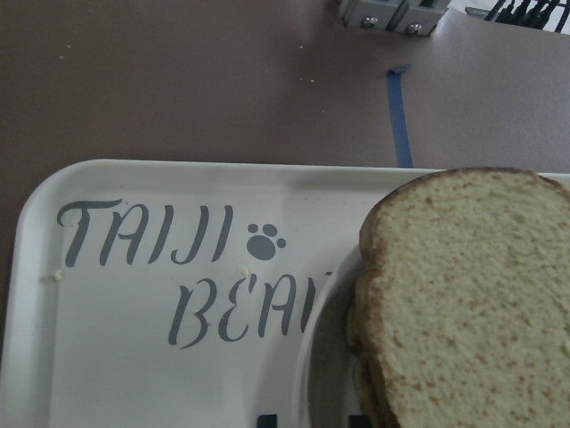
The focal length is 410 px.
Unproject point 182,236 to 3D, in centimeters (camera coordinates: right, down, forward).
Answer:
(-4.8, 1.0, 19.4)

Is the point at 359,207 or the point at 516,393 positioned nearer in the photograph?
the point at 516,393

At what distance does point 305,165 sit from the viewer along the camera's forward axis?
0.744 feet

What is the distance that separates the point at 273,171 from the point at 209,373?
0.099 m

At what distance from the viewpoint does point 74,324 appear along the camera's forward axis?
17.4 centimetres

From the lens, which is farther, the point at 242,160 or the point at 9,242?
the point at 242,160

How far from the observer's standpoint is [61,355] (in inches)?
6.70

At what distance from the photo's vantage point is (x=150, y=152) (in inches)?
8.17

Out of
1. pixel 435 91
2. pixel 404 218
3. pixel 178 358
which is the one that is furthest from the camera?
pixel 435 91

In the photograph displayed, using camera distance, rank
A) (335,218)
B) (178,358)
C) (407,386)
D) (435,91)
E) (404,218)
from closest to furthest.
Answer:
(407,386), (404,218), (178,358), (335,218), (435,91)

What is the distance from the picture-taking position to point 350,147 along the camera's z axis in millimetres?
237

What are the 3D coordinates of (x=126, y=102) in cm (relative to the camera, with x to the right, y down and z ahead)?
(-8.2, -5.8, 21.3)

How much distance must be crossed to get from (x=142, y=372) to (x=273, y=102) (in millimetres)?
154

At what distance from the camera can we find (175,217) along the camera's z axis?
7.74 inches

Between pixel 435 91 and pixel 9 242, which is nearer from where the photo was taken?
pixel 9 242

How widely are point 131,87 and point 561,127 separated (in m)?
0.281

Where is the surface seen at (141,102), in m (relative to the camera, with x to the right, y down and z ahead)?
(-0.075, -0.059, 0.215)

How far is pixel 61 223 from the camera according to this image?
0.184 m

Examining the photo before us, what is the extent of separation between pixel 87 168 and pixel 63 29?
86 mm

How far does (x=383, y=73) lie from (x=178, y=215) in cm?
15.7

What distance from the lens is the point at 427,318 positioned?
0.140 metres

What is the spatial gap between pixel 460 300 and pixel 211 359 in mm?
105

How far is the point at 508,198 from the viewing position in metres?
0.159
